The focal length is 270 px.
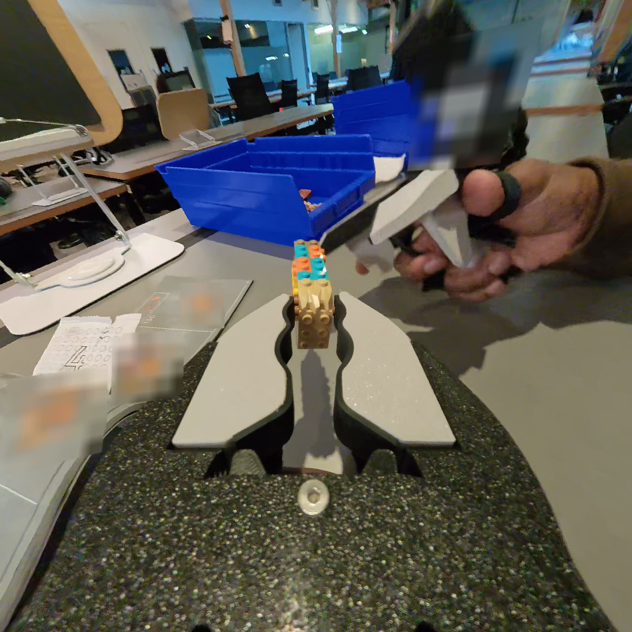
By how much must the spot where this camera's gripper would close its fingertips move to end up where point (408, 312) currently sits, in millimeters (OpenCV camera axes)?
(92, 6, 117)

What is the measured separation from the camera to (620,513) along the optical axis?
0.14 meters

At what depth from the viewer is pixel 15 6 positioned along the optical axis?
1.017 feet

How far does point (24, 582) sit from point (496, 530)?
212mm

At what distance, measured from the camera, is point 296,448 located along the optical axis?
0.18 metres

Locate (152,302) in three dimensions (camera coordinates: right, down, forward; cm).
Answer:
(-19.8, -1.7, 32.1)

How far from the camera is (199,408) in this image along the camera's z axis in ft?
0.23

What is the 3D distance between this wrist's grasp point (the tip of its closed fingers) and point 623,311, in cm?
28.2

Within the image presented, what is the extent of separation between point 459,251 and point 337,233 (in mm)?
90

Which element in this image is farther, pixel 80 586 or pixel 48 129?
pixel 48 129

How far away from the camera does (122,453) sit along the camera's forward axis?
0.06 m

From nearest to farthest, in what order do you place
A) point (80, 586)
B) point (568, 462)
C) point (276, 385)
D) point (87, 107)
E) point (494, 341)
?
point (80, 586)
point (276, 385)
point (568, 462)
point (494, 341)
point (87, 107)

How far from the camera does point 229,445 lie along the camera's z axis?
62 millimetres

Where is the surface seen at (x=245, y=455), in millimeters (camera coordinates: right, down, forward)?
(-16, 31, 60)

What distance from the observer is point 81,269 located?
1.261 feet

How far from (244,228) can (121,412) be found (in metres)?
0.32

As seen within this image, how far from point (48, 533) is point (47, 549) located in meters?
0.03

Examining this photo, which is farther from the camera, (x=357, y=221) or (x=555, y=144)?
(x=555, y=144)

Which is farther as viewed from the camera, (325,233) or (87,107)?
(87,107)

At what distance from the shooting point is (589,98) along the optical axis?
122.5 centimetres

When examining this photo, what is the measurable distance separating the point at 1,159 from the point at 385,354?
492 mm

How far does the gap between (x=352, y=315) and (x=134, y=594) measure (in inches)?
3.57

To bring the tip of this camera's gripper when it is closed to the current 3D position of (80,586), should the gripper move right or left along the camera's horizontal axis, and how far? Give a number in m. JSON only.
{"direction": "left", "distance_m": 0.034}

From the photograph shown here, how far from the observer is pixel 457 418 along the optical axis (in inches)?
2.69

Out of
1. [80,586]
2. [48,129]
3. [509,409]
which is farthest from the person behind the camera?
[48,129]

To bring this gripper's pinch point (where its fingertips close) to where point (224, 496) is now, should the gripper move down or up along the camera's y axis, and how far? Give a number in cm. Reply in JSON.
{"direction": "down", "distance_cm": 4.3}

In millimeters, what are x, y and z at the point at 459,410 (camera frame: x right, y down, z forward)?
(38, 25, 70)
